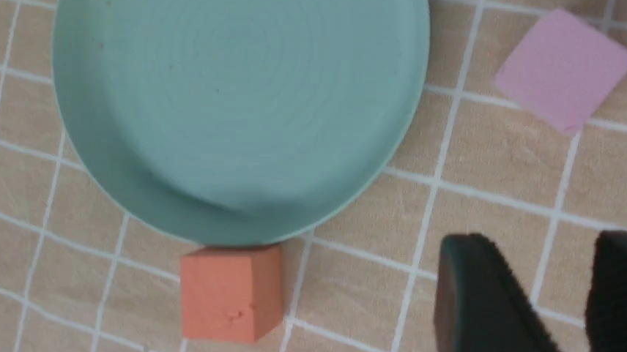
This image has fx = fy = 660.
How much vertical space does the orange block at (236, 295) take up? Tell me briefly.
Its top is 34 millimeters up.

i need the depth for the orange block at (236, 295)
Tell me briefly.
It's about 279 millimeters away.

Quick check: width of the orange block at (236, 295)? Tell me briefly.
Something like 45 millimeters.

